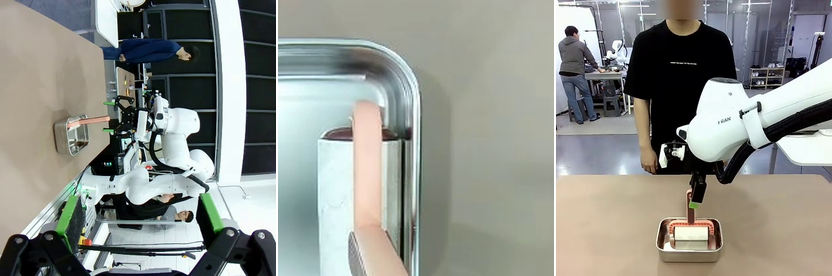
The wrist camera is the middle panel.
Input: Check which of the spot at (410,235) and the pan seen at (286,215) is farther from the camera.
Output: the pan seen at (286,215)
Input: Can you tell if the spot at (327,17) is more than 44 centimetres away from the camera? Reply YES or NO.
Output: NO
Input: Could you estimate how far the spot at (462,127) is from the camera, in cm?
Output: about 28 centimetres
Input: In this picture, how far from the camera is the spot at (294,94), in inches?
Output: about 11 inches
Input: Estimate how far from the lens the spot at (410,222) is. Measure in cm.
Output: about 23 centimetres
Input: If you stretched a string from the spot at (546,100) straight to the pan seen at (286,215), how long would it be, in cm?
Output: about 17 centimetres
